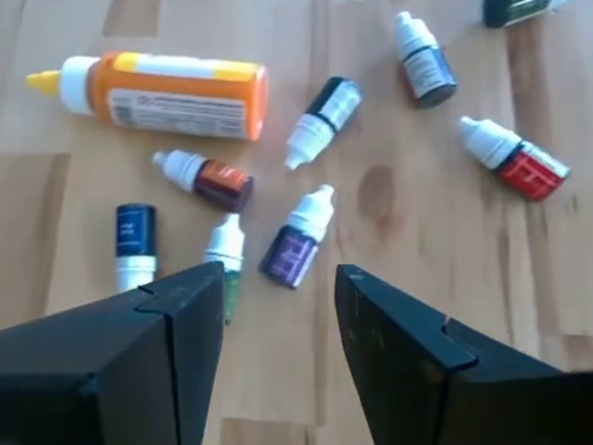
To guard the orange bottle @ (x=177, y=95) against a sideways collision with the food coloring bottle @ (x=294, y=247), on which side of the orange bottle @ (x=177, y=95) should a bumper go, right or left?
right
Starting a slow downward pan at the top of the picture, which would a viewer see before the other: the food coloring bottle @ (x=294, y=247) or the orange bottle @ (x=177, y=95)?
the orange bottle
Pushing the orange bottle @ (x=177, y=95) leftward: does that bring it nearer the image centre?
no
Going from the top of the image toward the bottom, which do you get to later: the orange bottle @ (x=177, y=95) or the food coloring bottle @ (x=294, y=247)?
the food coloring bottle
